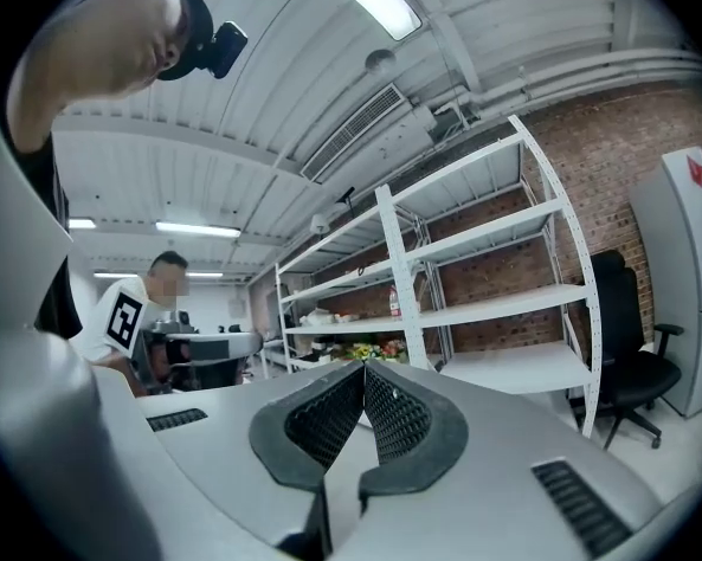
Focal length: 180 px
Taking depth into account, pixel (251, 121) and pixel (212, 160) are 2.3 ft apart.
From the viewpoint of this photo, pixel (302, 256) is 6.8 ft away.
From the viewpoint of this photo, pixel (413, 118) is 3.7 ft away.
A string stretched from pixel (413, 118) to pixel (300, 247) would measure 9.8 ft.
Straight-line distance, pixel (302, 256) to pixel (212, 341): 6.6 ft.
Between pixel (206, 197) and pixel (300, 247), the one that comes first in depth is pixel (206, 197).
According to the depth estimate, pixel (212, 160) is 4.9 ft from the camera.
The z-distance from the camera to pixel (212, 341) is 0.5 ft.
